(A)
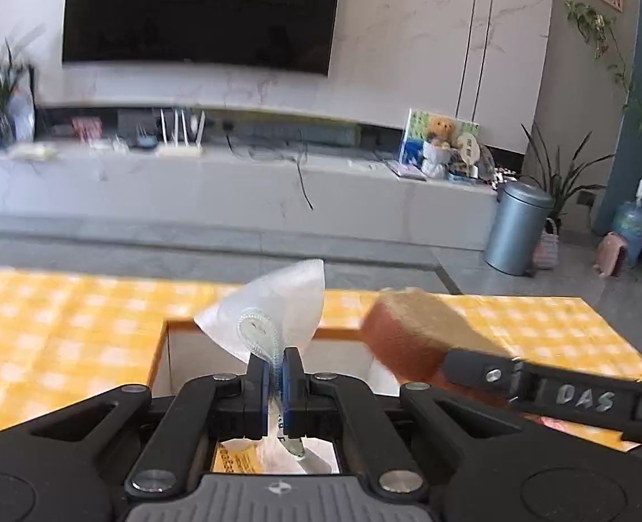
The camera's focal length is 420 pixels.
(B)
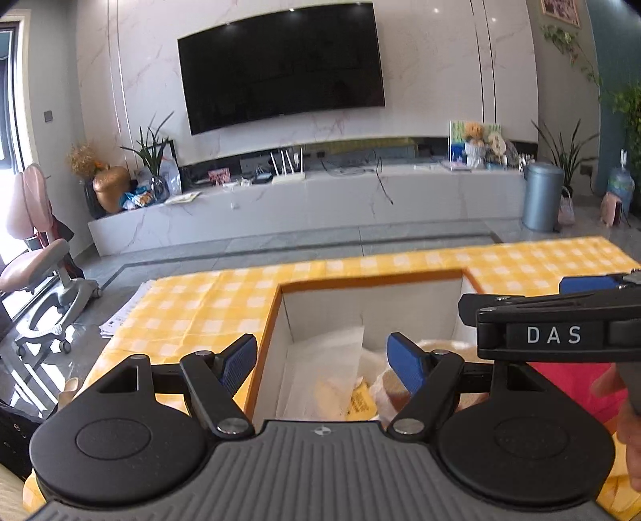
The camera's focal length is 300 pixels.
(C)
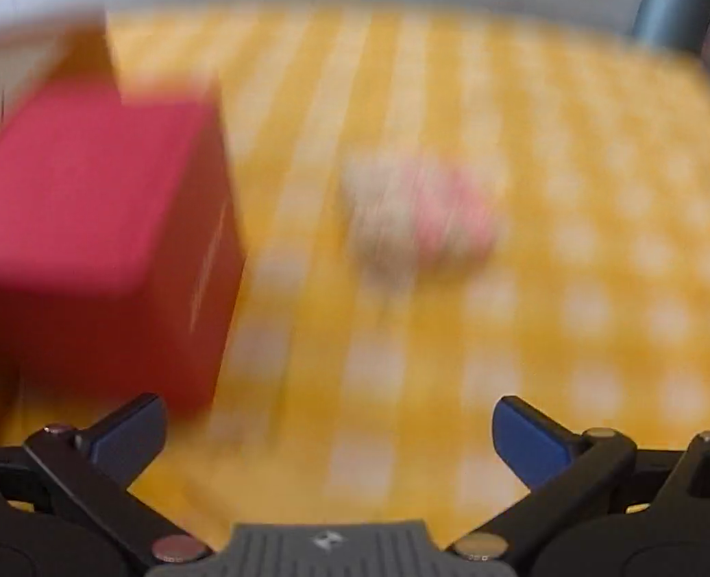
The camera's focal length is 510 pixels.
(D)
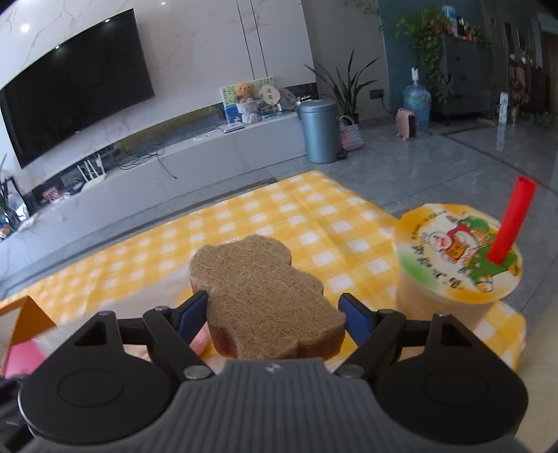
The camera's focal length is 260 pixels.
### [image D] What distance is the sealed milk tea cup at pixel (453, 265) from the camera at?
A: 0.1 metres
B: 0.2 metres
A

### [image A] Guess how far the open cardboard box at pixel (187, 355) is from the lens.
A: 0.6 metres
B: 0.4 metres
B

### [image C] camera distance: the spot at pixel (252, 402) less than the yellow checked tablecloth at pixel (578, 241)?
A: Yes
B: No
A

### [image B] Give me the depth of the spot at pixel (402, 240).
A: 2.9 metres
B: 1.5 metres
B

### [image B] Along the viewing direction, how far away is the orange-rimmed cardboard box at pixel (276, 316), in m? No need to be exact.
0.3 metres

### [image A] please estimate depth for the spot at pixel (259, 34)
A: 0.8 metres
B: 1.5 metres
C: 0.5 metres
B

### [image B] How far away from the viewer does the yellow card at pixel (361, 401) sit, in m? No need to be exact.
0.2 metres

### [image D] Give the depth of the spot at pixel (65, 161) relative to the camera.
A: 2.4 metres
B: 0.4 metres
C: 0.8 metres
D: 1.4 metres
D

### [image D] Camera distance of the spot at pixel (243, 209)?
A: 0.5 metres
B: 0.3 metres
A

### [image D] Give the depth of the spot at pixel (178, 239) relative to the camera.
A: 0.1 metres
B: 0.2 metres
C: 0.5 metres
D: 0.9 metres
C

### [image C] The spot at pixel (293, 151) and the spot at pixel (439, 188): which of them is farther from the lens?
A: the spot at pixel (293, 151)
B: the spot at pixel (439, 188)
A

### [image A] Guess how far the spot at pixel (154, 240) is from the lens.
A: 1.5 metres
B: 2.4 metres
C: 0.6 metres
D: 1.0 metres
A

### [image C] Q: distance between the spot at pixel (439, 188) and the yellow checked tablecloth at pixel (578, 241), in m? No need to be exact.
0.1 metres

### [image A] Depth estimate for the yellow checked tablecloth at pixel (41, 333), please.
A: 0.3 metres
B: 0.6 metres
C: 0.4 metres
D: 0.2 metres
C

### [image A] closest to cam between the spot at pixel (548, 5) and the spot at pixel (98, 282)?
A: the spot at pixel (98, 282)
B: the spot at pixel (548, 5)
A

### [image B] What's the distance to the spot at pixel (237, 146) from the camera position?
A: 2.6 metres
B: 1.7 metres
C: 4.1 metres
B

